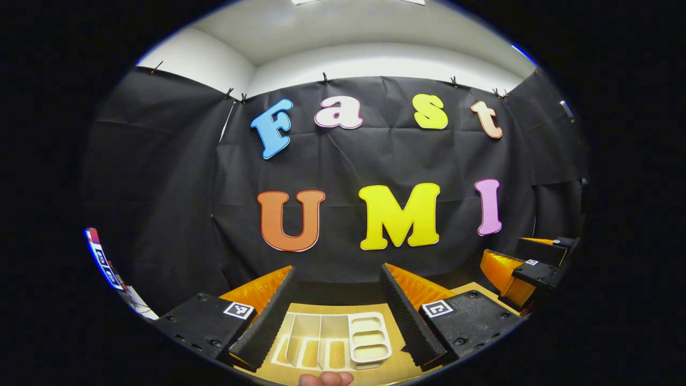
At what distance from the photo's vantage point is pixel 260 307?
0.069 metres

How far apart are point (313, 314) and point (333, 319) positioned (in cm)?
5.5

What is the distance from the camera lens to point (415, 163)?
62.8 centimetres

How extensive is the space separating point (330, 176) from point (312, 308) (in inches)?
25.65

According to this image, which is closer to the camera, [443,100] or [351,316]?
[351,316]

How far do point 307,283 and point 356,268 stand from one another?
0.221 metres

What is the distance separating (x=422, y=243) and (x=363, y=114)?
2.203 ft

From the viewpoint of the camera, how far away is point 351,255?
618 millimetres

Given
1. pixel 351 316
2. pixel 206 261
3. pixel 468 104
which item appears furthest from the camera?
pixel 468 104

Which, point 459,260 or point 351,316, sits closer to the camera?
point 351,316

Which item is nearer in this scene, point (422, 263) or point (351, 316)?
point (351, 316)

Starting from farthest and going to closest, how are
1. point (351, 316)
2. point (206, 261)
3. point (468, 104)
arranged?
point (468, 104) → point (206, 261) → point (351, 316)

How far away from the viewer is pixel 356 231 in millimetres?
626

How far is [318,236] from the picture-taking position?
630mm

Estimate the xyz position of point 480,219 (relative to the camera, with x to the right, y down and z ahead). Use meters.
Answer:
(0.614, 0.120, 0.564)

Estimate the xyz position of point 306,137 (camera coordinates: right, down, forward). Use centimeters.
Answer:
(-15.3, -27.8, 67.3)

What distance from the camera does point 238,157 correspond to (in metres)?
0.667

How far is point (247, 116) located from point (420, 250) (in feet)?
3.610

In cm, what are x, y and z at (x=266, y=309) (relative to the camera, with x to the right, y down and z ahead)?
(-4.3, 7.5, 6.9)

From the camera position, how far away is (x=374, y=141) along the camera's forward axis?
25.76 inches

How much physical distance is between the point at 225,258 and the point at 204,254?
10.9 centimetres

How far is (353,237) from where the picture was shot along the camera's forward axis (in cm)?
62.4

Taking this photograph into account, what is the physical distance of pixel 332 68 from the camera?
2.455 feet
